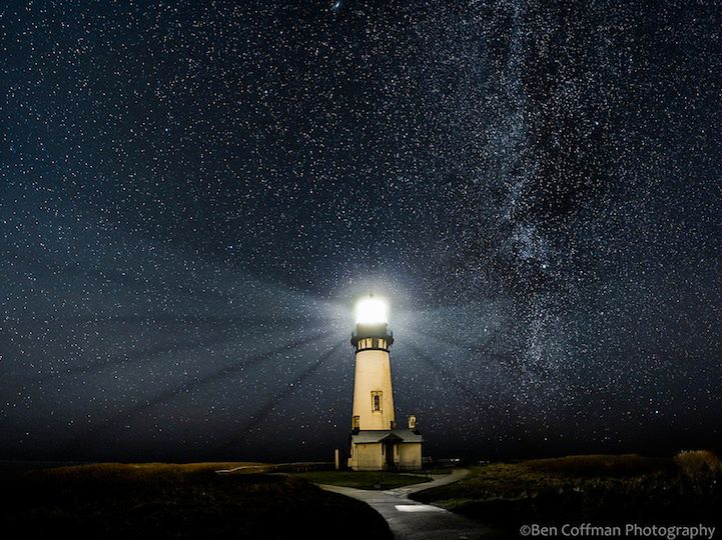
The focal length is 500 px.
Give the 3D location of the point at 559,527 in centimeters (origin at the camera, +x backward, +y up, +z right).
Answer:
(-1078, -552, 425)

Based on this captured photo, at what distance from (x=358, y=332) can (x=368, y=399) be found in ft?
20.0

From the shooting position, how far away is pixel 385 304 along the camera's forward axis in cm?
4791

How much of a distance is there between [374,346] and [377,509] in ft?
99.4

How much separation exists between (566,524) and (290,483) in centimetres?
1067

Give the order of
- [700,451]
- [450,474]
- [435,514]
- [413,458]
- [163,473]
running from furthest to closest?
[413,458]
[450,474]
[700,451]
[163,473]
[435,514]

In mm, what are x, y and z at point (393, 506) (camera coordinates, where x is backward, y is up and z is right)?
(-16672, -7842, 1061)

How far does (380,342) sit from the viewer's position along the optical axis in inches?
1815

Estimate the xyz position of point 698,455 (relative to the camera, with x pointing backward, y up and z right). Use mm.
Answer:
(-22797, -8410, 15279)

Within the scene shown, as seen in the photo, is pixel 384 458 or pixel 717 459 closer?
pixel 717 459

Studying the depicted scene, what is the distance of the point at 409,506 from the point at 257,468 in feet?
87.8

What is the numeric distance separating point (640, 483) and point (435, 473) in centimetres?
2256

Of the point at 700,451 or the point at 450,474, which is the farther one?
the point at 450,474

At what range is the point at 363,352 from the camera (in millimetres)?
46281

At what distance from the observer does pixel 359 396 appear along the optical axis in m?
45.5

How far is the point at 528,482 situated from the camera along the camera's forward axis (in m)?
20.7

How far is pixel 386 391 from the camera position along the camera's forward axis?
4516 centimetres

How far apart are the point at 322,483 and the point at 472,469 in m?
15.8

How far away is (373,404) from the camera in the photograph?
4456 cm

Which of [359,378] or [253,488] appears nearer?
[253,488]

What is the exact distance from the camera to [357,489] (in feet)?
80.6

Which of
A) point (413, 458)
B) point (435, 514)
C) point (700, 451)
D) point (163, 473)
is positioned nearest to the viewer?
point (435, 514)

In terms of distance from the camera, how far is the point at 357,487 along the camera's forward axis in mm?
25844
